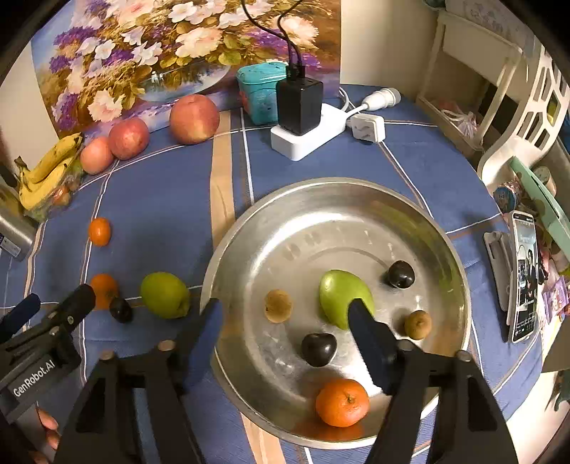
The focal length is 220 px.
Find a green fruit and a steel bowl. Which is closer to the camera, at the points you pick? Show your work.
Green fruit: at (339, 287), depth: about 15.5 cm
Steel bowl: at (311, 227), depth: about 21.1 cm
Depths: 15.5 < 21.1
Answer: green fruit
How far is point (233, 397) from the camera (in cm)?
12.0
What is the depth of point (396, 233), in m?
0.202
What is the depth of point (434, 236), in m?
0.178
